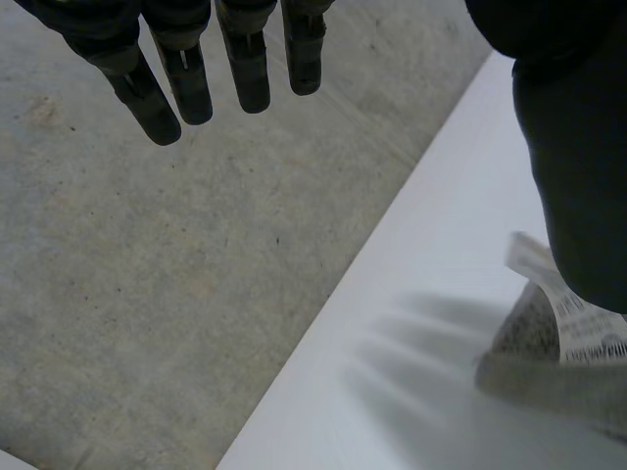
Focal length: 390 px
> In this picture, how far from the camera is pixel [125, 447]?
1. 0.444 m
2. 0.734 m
1.
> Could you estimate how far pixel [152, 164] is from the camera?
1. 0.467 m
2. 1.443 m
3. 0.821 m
1.
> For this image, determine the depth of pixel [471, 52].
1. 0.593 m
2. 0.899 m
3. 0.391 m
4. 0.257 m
1.
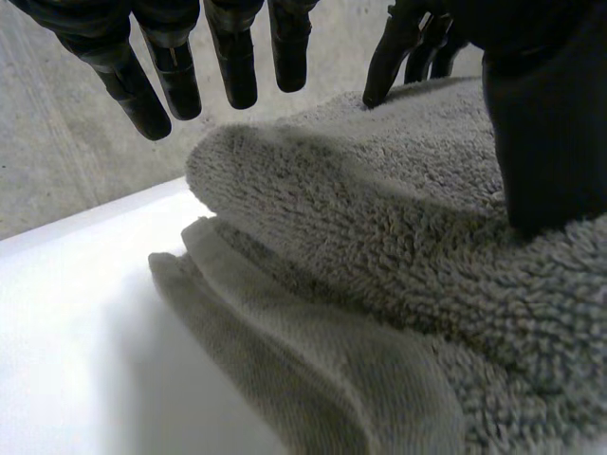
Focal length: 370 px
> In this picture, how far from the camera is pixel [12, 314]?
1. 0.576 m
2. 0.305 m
2.
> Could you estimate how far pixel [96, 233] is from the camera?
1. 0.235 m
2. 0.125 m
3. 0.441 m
3.
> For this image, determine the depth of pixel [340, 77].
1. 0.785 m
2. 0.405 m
1.
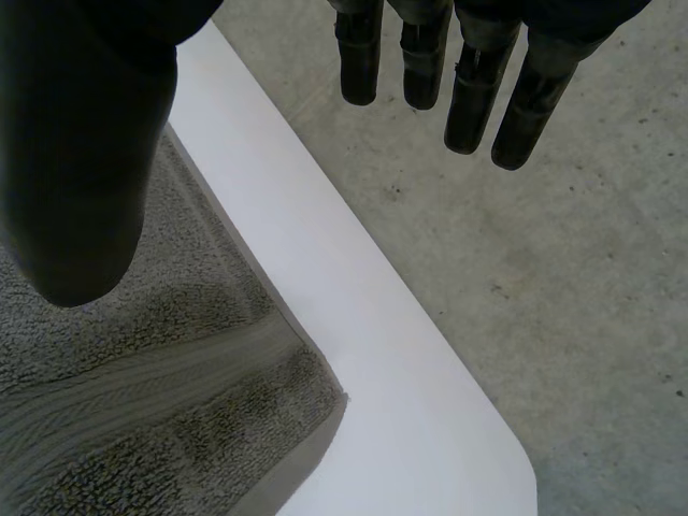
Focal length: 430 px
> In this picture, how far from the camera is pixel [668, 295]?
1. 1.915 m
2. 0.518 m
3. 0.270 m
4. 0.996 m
2.
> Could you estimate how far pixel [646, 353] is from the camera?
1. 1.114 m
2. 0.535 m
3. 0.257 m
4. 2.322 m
2.
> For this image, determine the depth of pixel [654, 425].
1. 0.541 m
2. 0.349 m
1.
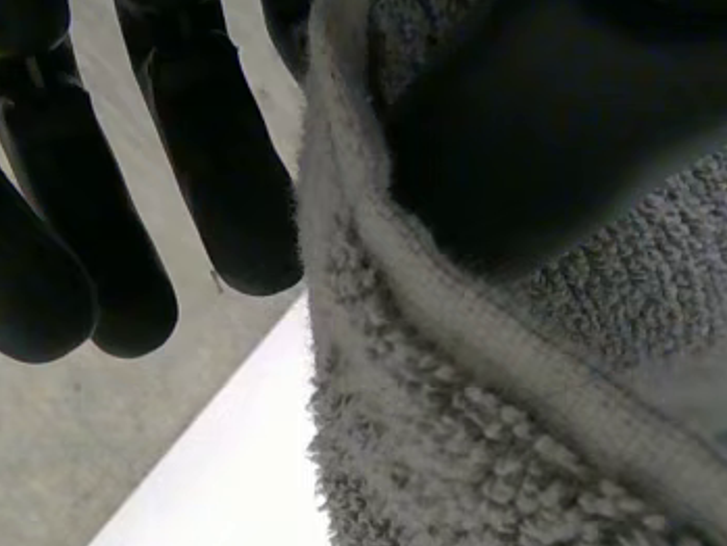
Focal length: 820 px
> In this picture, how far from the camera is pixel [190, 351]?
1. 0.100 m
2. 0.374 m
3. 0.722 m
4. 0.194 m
3.
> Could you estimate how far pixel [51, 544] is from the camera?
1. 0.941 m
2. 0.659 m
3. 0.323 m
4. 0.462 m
2.
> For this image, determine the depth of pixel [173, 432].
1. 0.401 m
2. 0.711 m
2.
